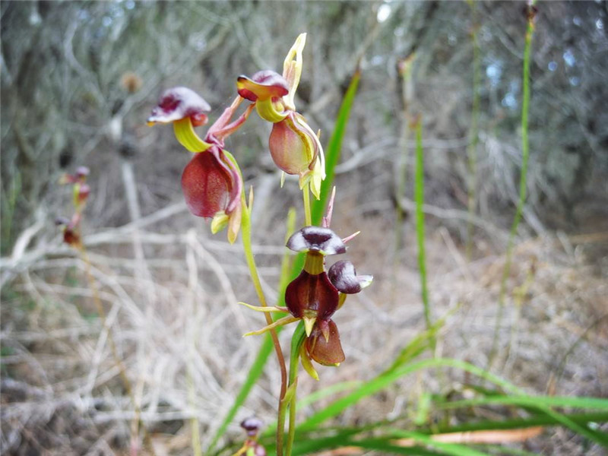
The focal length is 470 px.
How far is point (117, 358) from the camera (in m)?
0.15
